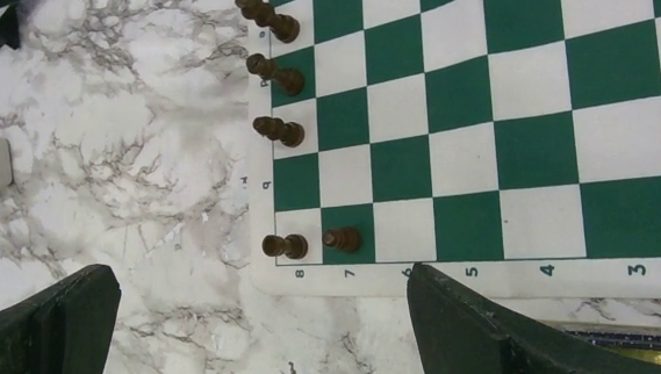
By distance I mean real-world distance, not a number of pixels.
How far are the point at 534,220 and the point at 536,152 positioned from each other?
3.5cm

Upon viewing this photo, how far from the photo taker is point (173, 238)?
398mm

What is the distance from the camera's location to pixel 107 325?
0.437 feet

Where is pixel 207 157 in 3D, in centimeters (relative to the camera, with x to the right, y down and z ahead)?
(-9.7, -2.3, 38.9)

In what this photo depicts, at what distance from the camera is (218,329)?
1.198ft

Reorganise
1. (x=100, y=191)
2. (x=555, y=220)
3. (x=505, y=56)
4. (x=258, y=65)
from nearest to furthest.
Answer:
(x=555, y=220)
(x=505, y=56)
(x=258, y=65)
(x=100, y=191)

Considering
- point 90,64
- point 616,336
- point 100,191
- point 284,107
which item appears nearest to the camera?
point 616,336

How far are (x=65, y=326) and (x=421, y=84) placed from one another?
0.814 feet

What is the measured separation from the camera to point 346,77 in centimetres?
33.3

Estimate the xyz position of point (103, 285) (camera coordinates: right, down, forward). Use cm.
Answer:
(-6.2, 2.7, 13.0)

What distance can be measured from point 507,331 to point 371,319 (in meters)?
0.221

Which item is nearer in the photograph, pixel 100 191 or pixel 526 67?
pixel 526 67

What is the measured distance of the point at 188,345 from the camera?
0.378 metres

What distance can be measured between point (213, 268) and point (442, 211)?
178 mm

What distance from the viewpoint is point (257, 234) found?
35.6 cm

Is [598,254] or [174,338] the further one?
[174,338]

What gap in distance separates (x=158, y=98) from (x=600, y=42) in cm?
32.2

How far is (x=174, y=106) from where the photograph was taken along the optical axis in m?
0.414

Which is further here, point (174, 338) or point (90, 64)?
point (90, 64)

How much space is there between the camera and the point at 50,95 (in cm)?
51.2

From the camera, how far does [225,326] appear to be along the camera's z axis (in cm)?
36.2

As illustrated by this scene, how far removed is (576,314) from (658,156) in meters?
0.082

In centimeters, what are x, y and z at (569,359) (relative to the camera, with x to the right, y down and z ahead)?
(3.6, 2.6, 7.9)
